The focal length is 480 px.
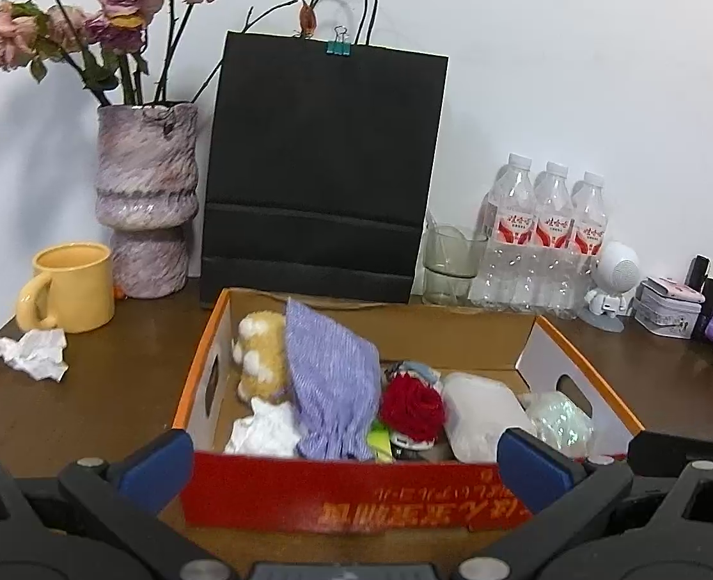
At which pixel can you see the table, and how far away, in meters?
[93, 399], 0.368 meters

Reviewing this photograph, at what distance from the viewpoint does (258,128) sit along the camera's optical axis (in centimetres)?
50.5

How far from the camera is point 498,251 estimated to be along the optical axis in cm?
64.8

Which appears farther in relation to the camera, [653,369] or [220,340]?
[653,369]

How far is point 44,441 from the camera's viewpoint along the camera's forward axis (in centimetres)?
30.7

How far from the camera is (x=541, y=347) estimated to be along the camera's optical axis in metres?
0.47

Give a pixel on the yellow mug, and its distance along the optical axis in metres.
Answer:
(69, 288), 0.441 metres

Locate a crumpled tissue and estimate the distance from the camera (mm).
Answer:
[20,355], 379 mm

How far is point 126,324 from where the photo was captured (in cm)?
50.1

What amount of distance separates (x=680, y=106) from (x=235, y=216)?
28.49 inches

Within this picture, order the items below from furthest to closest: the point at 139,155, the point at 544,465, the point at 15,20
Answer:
the point at 139,155
the point at 15,20
the point at 544,465

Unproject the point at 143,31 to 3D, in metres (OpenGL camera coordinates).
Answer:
(-0.213, 0.265, -0.399)

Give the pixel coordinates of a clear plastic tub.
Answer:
(480, 415)

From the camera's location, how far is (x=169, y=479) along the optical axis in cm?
11.8

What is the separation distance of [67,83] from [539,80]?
67.9 cm

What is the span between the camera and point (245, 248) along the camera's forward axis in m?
0.55

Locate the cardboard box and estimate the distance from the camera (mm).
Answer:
(349, 504), 265 mm

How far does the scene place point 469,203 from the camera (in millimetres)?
673

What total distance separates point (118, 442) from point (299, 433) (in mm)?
147

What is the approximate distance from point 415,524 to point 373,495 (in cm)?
4.7

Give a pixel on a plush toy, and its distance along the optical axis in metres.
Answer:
[261, 349], 0.383 metres

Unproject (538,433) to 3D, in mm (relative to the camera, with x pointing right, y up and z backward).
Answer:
(142, -109, -339)

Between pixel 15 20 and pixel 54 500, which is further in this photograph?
pixel 15 20
